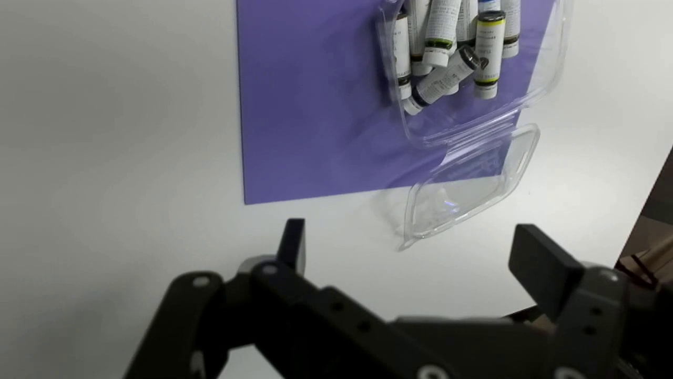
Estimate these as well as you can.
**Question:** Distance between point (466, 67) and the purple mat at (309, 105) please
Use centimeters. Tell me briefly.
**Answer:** distance from point (466, 67) to the purple mat at (309, 105) is roughly 14.3 centimeters

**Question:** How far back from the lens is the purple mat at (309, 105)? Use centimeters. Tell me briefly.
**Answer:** Along the camera's viewing axis, the purple mat at (309, 105) is 36.1 centimeters out.

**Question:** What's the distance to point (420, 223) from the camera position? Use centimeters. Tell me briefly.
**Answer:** The range from the camera to point (420, 223) is 49.7 centimeters.

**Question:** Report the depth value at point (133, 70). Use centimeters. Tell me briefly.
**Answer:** Point (133, 70) appears at a camera distance of 29.5 centimeters.

